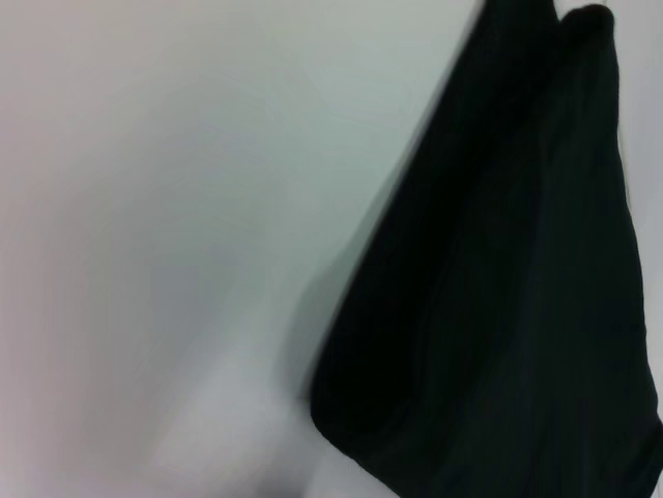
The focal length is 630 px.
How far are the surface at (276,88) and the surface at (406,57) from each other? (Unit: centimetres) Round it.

about 6 centimetres

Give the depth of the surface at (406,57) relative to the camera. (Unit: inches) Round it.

about 8 inches

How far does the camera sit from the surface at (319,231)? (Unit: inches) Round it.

about 7 inches

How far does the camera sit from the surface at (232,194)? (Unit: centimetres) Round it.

about 15 centimetres

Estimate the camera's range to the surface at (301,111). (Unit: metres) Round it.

about 0.17 metres

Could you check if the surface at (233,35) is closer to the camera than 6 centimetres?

no

